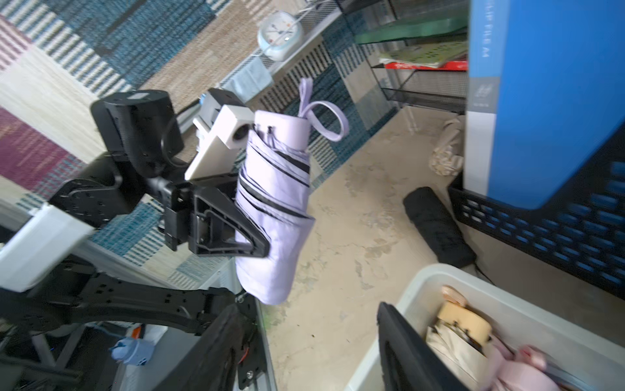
> Estimate the distance from the fingertips to the storage box at <541, 325>. In centimeters, please. A rough figure will do. Write numbers in words.
Twenty-three centimetres.
> Estimate the distance from the fingertips to the umbrella at <274, 174>. In centimeters, please. A rough figure will do. Write numbers in words.
Eleven centimetres.
